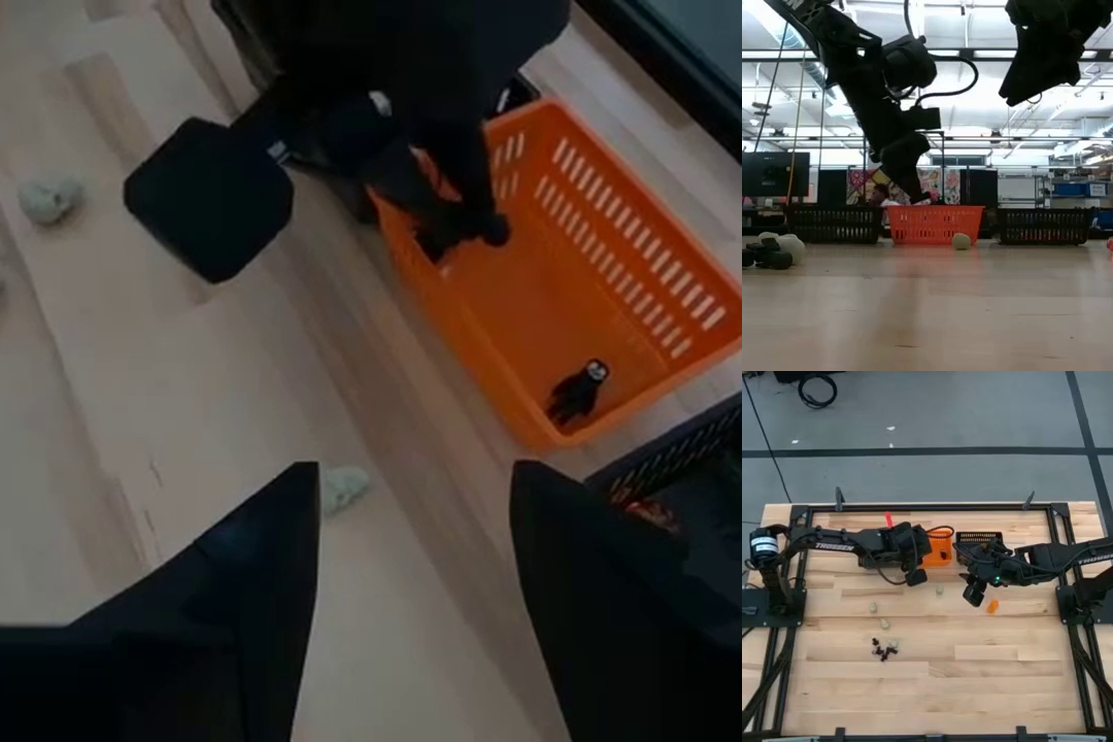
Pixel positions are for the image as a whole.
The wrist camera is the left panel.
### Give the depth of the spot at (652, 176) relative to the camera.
15.5 in

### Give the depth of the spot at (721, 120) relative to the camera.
15.8 in

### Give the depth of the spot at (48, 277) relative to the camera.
13.6 in

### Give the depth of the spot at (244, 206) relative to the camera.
7.9 in

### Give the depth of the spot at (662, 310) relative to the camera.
12.9 in

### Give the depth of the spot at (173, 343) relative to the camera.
13.0 in

